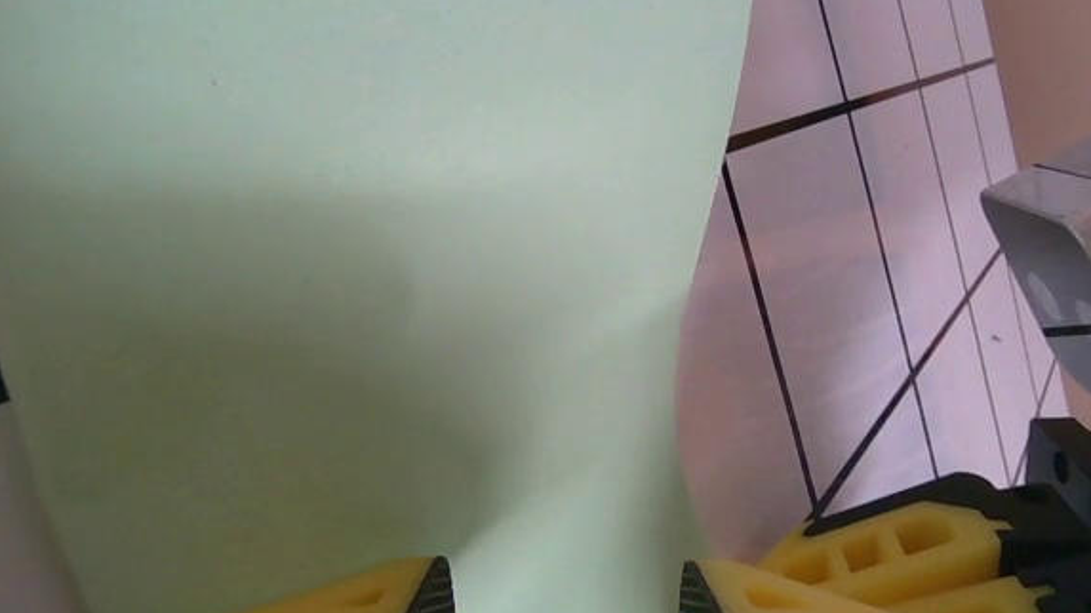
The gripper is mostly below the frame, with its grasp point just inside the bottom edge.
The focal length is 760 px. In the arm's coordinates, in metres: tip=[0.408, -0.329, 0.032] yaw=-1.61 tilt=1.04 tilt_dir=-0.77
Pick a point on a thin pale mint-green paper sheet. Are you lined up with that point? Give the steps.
Thin pale mint-green paper sheet: pixel (336, 143)
Going straight down, the gripper lands at: (438, 579)
Offset right in the image: about -0.022 m
Offset up in the image: about 0.060 m
Image right, in the arm's axes = (cos(yaw), sin(yaw)) = (cos(-1.61), sin(-1.61)) = (-0.039, -0.999)
Image up, in the arm's axes = (-sin(yaw), cos(yaw)) = (0.999, -0.039)
Move = offset right * image right + offset up * image up = -0.022 * (-0.039, -0.999) + 0.060 * (0.999, -0.039) = (0.061, 0.020) m
New position = tip + move = (0.408, -0.329) + (0.061, 0.020) = (0.469, -0.309) m
Distance to move = sqrt(0.061^2 + 0.020^2) = 0.064 m
Lined up (within 0.02 m)? 0.064 >= 0.02, so no
